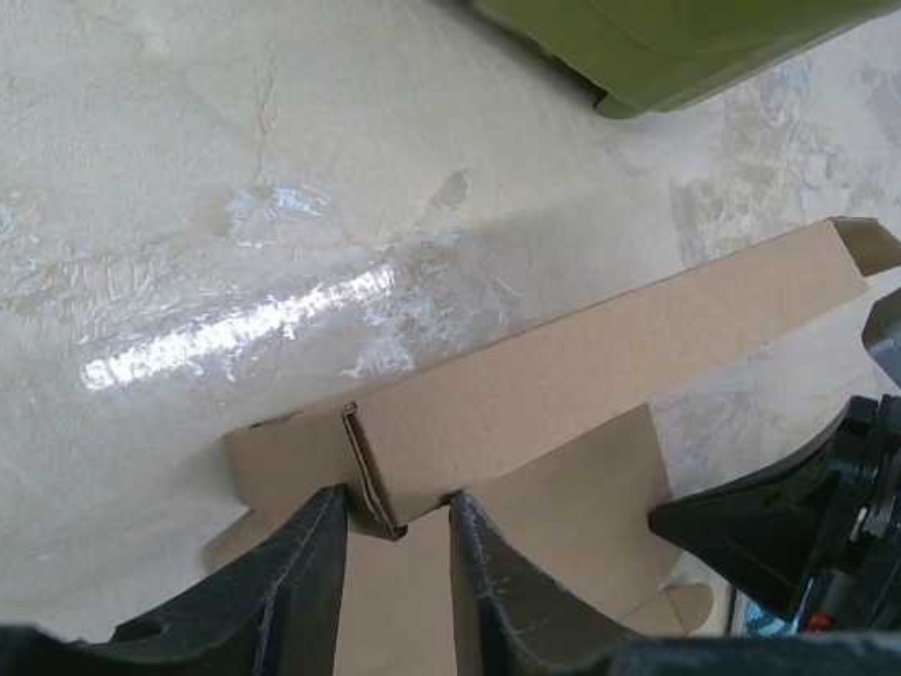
Question: The box at (536, 423) is to the right of the end effector, true? Reply YES or NO.
Answer: YES

Question: What's the depth of the box at (536, 423) in this frame?
Answer: 15.4 centimetres

